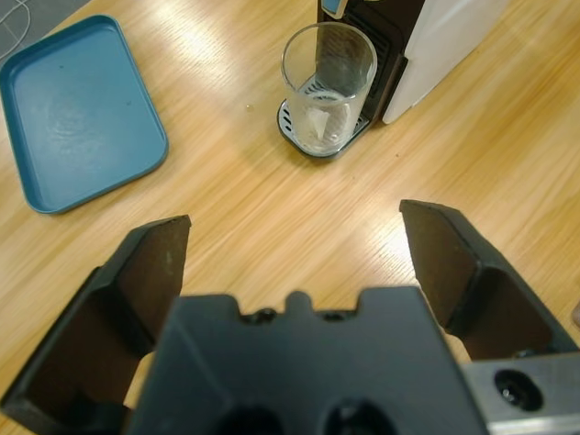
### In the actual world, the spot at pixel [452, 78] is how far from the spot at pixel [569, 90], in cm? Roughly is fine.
15

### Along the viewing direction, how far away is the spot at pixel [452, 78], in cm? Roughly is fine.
33

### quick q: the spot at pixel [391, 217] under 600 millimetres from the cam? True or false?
true

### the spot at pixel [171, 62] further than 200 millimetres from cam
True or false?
true

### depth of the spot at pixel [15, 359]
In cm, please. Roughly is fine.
27

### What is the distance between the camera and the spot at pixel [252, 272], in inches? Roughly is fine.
11

